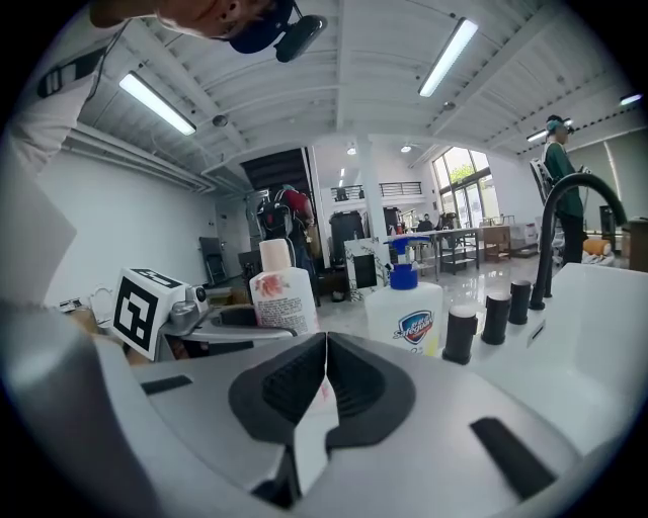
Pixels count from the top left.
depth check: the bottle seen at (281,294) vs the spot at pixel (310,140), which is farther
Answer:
spot at pixel (310,140)
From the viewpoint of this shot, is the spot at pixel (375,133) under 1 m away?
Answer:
no
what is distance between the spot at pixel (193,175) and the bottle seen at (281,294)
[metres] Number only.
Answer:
3.85
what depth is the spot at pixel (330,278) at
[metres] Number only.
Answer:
2.56
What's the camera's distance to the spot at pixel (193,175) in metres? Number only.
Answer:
2.31
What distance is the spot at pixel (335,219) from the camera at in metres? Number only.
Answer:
2.75
